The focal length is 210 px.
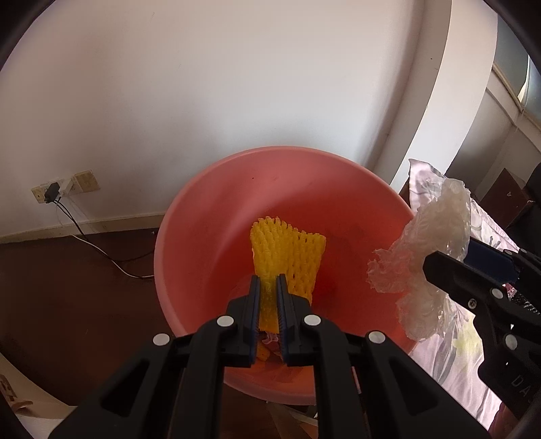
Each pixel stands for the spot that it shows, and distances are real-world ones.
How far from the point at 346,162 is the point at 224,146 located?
0.43 meters

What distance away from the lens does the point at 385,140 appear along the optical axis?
57.4cm

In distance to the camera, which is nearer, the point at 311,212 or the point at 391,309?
the point at 391,309

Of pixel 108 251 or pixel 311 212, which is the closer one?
pixel 311 212

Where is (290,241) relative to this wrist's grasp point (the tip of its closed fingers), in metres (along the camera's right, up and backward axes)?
(0.015, 0.026, -0.014)

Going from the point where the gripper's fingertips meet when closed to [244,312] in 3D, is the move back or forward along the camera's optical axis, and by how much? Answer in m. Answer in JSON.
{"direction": "back", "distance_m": 0.043}

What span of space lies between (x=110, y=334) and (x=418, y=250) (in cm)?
84.6

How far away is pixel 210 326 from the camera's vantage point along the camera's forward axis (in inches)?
2.92

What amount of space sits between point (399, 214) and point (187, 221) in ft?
0.64

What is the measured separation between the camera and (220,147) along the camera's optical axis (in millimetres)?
546

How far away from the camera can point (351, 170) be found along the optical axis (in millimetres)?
203

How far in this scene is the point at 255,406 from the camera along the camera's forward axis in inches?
18.11

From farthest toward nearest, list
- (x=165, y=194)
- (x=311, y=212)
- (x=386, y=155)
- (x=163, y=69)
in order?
(x=165, y=194), (x=386, y=155), (x=163, y=69), (x=311, y=212)

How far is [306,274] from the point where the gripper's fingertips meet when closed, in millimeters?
26

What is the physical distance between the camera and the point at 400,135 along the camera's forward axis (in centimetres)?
49.6

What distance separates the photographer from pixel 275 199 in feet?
0.82

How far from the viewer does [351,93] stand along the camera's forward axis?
17.47 inches

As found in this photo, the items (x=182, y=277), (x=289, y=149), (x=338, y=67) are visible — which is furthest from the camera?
(x=338, y=67)

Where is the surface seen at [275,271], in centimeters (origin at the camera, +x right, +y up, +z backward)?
(0.3, -2.6, -12.8)

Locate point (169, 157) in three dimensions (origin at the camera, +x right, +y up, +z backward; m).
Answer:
(-0.292, 0.211, -0.533)

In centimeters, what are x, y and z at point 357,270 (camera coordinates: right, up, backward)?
(11.4, -5.3, -24.8)

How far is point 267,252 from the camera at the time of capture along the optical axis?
0.13 metres

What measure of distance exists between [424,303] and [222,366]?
4.55 inches

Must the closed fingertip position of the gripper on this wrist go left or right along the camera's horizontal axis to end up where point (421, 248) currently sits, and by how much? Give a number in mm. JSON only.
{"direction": "right", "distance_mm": 89}

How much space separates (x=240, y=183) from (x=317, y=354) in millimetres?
182

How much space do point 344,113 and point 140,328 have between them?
0.92m

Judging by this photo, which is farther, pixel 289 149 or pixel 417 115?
pixel 417 115
